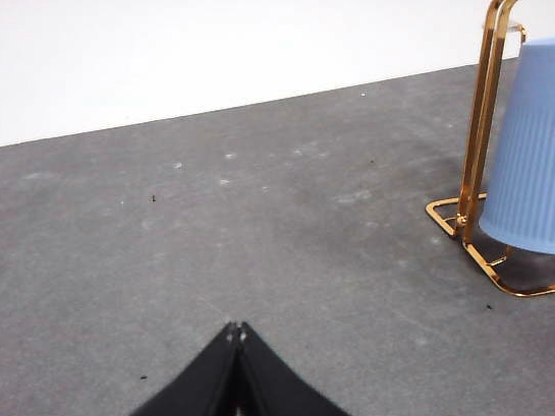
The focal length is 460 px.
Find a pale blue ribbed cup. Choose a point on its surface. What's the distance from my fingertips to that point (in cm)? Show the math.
Where the fingertips would meet: pixel (236, 338), depth ≈ 13.3 cm
Pale blue ribbed cup: pixel (517, 218), depth ≈ 26.3 cm
Forward = object depth - fingertip depth = 26.3 - 13.3 = 13.0 cm
Right of the fingertips ≈ 15.9 cm
Down from the fingertips ≈ -4.2 cm
Total distance = √(forward² + right² + down²) = √(13.0² + 15.9² + (-4.2)²) = 21.0 cm
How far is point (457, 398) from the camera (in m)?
0.245
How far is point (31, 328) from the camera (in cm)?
34.1
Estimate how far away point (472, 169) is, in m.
0.333
